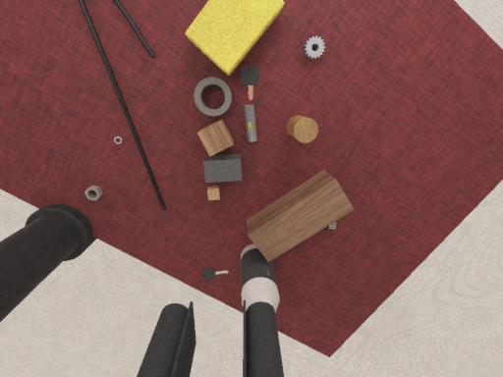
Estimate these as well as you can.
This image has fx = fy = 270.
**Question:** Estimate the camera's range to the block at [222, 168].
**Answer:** The camera is separated from the block at [222, 168] by 0.372m.

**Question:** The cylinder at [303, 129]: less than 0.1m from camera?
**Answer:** No.

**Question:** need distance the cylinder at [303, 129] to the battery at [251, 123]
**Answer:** Between the cylinder at [303, 129] and the battery at [251, 123], the distance is 0.074m.

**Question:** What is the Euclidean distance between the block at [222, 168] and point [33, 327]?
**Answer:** Going straight from the block at [222, 168] to point [33, 327] covers 1.639m.

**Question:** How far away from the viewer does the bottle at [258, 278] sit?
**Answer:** The bottle at [258, 278] has a depth from the camera of 0.367m.

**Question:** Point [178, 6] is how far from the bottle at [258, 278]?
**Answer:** Point [178, 6] lies at a distance from the bottle at [258, 278] of about 0.363m.

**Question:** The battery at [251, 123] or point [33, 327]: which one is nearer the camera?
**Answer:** Of the battery at [251, 123] and point [33, 327], the lower depth value goes to the battery at [251, 123].

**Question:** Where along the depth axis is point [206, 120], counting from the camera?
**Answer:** Along the camera's viewing axis, point [206, 120] is 0.388m out.

